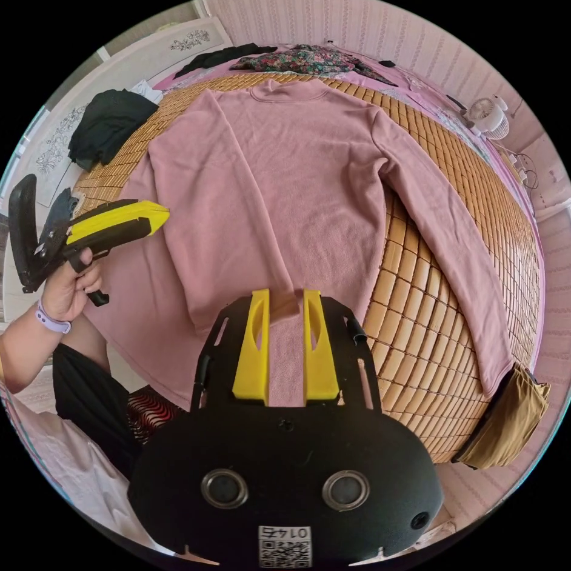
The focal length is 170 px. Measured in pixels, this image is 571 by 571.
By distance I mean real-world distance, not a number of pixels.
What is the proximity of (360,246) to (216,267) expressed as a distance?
18.0 cm

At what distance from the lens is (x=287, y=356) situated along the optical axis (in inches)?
7.17

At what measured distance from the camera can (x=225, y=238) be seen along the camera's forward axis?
0.689 ft

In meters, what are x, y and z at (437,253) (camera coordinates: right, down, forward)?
(0.218, -0.047, 0.182)

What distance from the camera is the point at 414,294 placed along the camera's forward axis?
0.607ft

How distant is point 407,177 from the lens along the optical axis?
0.597 ft

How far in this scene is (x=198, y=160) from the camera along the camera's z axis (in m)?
0.235

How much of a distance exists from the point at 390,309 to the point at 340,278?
0.076m

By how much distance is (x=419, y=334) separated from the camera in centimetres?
17.8

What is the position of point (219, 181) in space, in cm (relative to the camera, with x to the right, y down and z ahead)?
(-10.1, -16.0, 22.3)

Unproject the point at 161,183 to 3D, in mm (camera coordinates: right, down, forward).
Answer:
(-228, -188, 231)

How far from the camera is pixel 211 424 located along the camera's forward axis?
1.64 inches

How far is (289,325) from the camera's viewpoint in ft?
0.613

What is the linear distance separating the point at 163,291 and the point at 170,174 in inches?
8.77

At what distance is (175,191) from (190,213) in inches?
2.74

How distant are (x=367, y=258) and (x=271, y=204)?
0.466 ft

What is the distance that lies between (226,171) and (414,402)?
451 mm

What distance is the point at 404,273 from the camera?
0.621 feet
